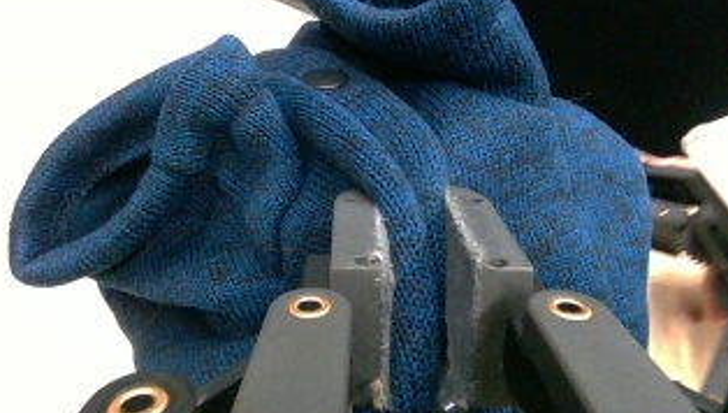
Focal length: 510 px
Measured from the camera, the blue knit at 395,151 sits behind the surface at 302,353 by 4.4 cm.
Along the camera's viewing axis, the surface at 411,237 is 9.6 cm out.
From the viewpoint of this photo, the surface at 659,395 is 5.7 cm away.
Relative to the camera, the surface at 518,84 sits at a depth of 13.6 cm.
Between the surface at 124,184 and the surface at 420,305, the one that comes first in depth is the surface at 420,305.
